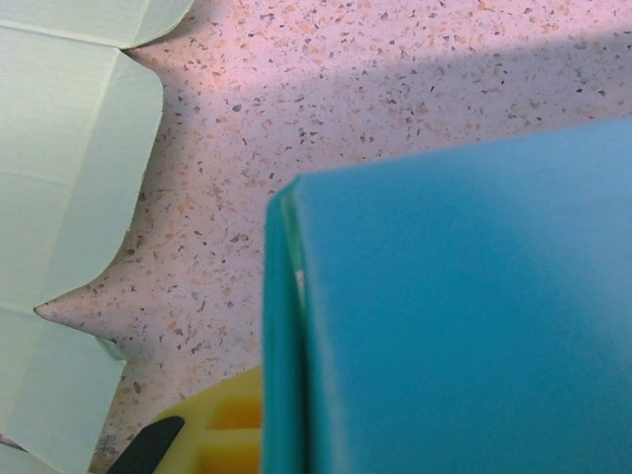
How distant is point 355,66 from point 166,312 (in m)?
0.116

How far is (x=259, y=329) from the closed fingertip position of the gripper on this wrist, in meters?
0.040

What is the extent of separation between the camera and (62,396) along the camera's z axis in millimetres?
123

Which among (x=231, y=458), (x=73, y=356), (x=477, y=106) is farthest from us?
(x=477, y=106)

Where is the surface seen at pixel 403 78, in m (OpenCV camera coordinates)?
(0.034, -0.062, 0.149)

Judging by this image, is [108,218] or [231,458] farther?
[108,218]

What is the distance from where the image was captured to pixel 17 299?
0.131 m

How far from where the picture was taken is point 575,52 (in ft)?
0.495

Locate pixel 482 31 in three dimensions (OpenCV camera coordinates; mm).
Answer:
(67, -83, 154)

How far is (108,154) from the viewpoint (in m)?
0.143

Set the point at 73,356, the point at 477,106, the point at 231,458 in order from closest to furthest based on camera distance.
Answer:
the point at 231,458 < the point at 73,356 < the point at 477,106

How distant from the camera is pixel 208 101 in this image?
149 mm

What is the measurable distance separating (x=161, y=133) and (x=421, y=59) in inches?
4.15

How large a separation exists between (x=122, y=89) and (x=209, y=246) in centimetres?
7.4

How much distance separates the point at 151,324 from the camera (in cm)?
12.8

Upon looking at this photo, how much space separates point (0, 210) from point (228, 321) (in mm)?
94

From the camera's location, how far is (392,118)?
0.476 ft

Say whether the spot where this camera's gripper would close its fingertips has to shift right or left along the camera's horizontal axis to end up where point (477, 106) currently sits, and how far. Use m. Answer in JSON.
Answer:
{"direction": "right", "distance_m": 0.060}

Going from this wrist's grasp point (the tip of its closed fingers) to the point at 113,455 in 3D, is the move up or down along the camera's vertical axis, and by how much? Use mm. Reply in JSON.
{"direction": "down", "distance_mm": 34}

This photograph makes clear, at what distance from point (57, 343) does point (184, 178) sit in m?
0.070

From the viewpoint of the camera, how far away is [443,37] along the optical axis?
0.505ft

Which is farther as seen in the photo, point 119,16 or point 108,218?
point 119,16

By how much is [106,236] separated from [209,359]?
0.189 ft

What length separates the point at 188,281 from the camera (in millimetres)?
131

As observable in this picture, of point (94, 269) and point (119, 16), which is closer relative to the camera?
point (94, 269)

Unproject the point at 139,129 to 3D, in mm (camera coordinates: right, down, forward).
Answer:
(-67, -40, 145)

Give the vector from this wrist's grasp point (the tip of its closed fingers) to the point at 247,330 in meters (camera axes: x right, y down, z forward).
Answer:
(-0.024, -0.003, 0.034)
